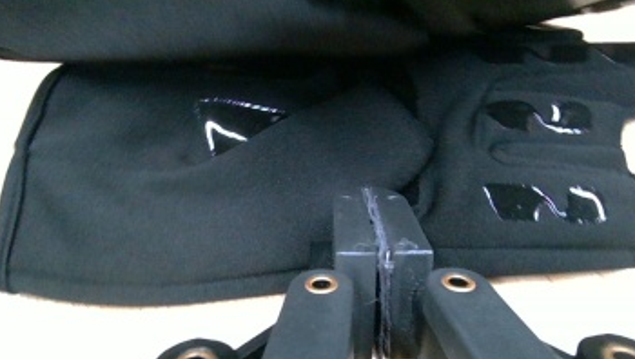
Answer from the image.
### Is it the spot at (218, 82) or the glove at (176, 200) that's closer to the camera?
Looks like the glove at (176, 200).

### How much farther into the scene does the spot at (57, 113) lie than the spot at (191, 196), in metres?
By about 0.023 m.

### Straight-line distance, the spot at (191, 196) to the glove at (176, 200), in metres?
It's about 0.004 m.

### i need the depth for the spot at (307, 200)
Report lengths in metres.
Roughly 0.118 m from the viewpoint.

